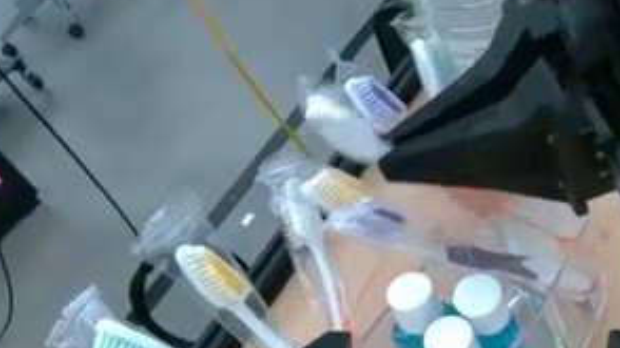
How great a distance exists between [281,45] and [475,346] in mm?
2358

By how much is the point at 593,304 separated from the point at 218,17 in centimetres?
273.4

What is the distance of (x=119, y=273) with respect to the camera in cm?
197.9

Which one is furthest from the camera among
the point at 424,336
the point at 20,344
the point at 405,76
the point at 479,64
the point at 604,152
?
the point at 20,344

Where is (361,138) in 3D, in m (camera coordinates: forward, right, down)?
(0.271, 0.021, -0.014)

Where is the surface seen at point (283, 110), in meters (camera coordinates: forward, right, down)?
(2.245, -0.073, -0.197)

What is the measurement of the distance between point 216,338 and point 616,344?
1.238ft

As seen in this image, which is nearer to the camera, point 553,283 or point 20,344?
point 553,283

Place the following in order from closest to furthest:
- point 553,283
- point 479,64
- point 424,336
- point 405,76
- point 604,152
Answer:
point 604,152 < point 479,64 < point 424,336 < point 553,283 < point 405,76

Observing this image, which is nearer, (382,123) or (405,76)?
(382,123)

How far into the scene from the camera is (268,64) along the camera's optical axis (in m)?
2.507

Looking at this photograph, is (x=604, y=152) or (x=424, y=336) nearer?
(x=604, y=152)

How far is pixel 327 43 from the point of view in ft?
8.066

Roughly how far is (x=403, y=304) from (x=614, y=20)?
146 mm

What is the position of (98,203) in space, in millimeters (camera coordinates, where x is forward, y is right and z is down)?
(2284, -657, 100)

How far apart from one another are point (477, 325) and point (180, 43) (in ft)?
9.046

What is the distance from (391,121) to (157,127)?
7.507 feet

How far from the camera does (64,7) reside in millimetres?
3559

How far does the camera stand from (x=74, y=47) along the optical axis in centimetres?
330.3

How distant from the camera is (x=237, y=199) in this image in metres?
2.009

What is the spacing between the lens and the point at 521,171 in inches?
9.77

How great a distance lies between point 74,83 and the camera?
3.037m

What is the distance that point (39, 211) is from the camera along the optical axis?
239.7cm
